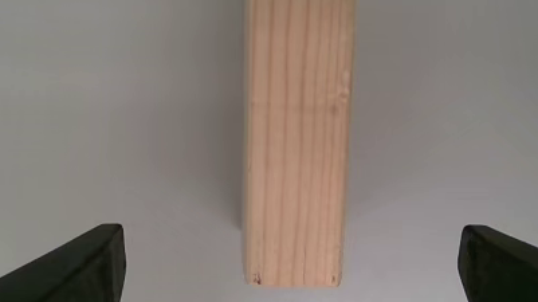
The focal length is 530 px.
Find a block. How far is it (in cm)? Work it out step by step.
Pixel: (301, 11)
Edges: (246, 110), (349, 113)
Size in the image = √((349 − 246)² + (113 − 110)²) = 103 px
Actual size ≈ 3.6 cm
Depth = focal length × actual size ÷ size in the image = 530 × 3.6 ÷ 103 = 18.5 cm
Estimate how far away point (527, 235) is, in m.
0.26
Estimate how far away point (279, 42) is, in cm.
18.3
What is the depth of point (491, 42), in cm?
24.0
